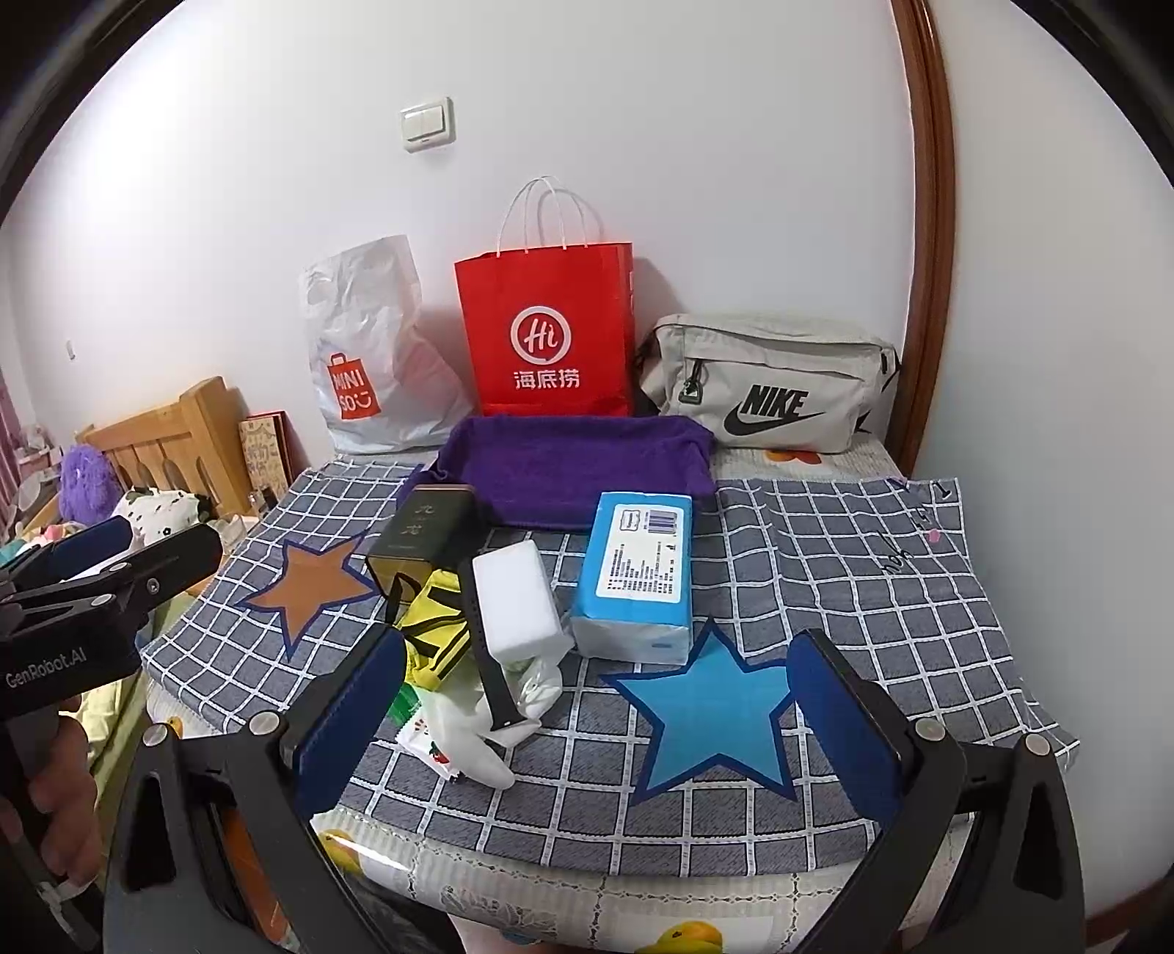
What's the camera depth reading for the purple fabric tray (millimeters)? Approximately 583 mm.
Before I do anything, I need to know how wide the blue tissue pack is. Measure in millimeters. Approximately 87 mm.
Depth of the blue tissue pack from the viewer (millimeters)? Approximately 330 mm.
